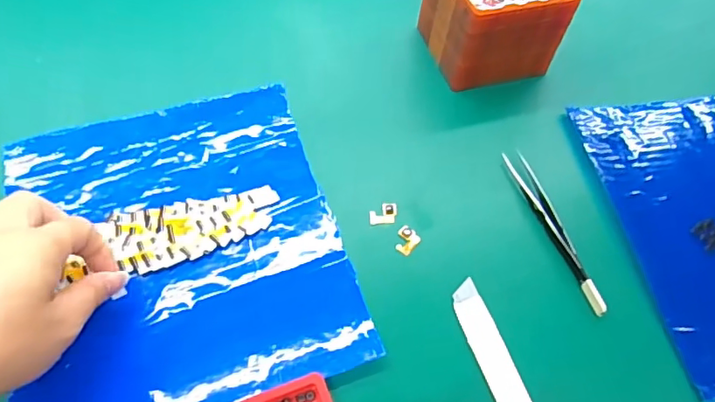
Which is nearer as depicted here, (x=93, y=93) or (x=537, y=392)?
(x=537, y=392)

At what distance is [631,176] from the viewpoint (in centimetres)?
38.4

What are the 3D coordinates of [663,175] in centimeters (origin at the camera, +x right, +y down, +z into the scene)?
(22.6, -1.9, 38.4)

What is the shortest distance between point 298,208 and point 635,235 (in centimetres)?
22.8

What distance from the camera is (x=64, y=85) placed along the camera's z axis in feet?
1.372

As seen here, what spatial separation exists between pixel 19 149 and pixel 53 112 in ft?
0.130

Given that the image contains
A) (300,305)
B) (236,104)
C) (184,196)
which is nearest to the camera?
(300,305)

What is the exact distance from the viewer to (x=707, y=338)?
31.8 cm

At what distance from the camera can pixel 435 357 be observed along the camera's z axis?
30.6 centimetres

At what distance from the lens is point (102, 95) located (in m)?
0.414

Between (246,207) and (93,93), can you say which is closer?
(246,207)

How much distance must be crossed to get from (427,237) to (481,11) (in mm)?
160

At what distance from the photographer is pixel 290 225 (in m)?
0.355

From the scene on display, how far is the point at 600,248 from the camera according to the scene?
0.349 m

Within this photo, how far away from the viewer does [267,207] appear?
360 mm

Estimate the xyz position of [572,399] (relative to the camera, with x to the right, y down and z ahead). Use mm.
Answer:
(123, 114, 302)

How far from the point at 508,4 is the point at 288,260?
23.0 cm

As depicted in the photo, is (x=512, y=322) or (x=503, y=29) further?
(x=503, y=29)

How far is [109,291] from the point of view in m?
0.306

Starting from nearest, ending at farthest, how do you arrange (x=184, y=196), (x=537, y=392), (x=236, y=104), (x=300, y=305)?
(x=537, y=392), (x=300, y=305), (x=184, y=196), (x=236, y=104)

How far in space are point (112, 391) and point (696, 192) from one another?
40.2 cm

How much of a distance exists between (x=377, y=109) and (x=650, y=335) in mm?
243

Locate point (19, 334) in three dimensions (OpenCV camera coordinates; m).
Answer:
(-0.146, 0.058, 0.241)
